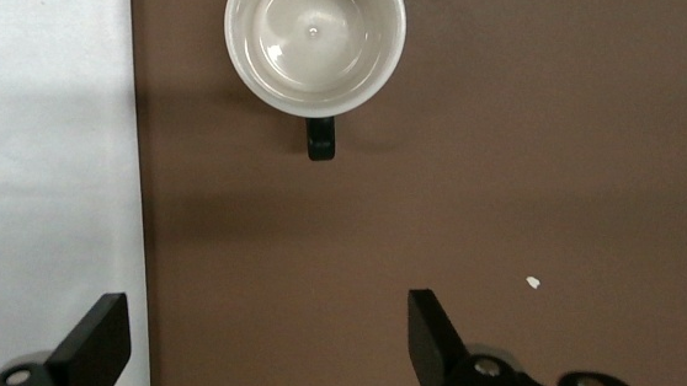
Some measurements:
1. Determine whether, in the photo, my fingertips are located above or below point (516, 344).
Above.
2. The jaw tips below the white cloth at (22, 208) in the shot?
Yes.
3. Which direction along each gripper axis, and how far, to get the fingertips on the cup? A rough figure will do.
2 cm to the right; 11 cm up; 18 cm forward.
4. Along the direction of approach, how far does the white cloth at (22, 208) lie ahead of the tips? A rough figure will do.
19 cm.
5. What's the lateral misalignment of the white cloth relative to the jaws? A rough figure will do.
19 cm to the left.
